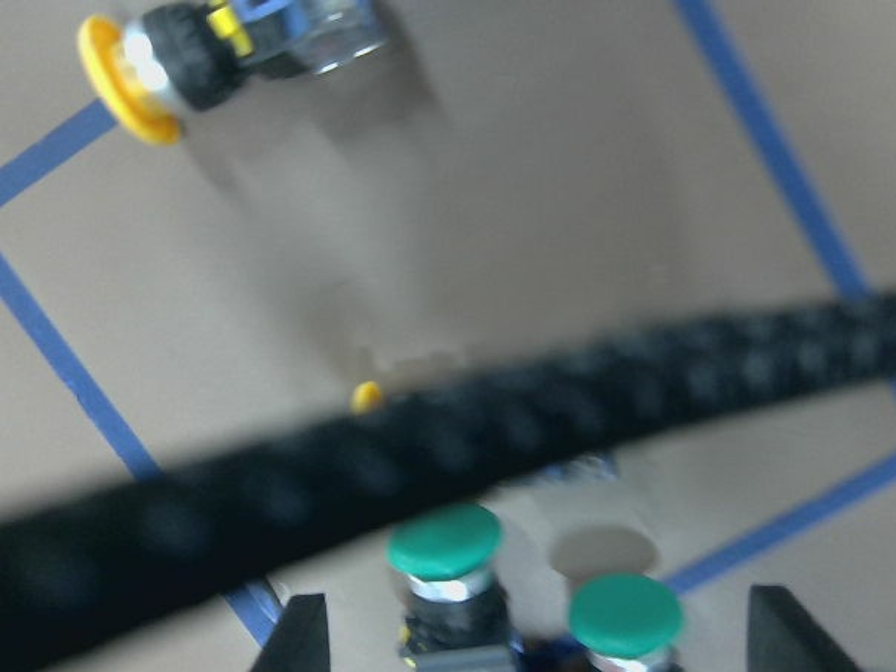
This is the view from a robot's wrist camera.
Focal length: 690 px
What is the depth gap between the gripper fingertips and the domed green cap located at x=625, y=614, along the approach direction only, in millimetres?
76 millimetres
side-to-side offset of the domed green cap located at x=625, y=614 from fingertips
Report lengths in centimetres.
3.8 centimetres to the right
